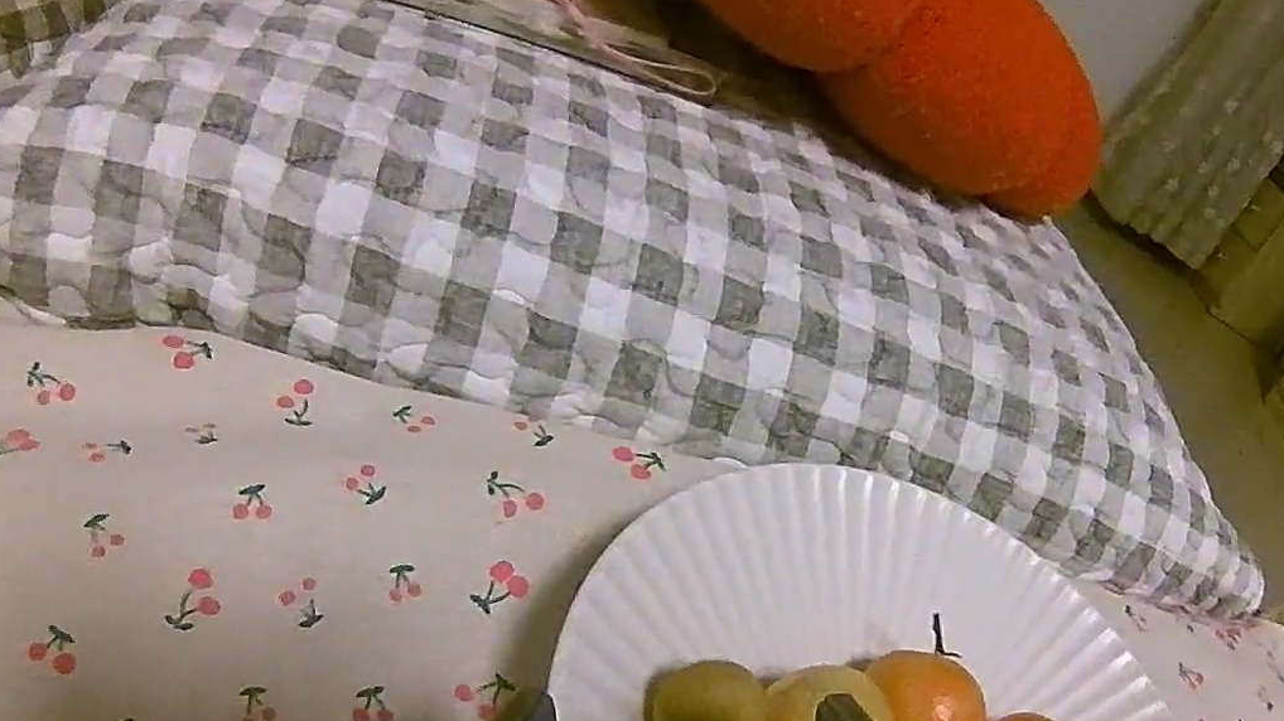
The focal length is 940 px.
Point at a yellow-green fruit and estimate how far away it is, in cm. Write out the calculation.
Position in the image: (709, 714)
Edge pixels: (646, 717), (764, 717)
Span in the image = 764 − 646 = 118 px
Real span ≈ 2.7 cm
Depth = focal length × real span ÷ span in the image = 940 × 2.7 ÷ 118 = 21.5 cm
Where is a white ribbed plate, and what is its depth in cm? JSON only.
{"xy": [772, 566], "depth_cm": 26.4}
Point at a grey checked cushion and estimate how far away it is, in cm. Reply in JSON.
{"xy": [380, 190], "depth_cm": 26.9}
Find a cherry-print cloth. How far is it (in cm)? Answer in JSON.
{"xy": [22, 571], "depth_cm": 19.9}
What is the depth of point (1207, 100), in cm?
175.1
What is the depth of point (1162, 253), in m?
2.098
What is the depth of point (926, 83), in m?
0.360
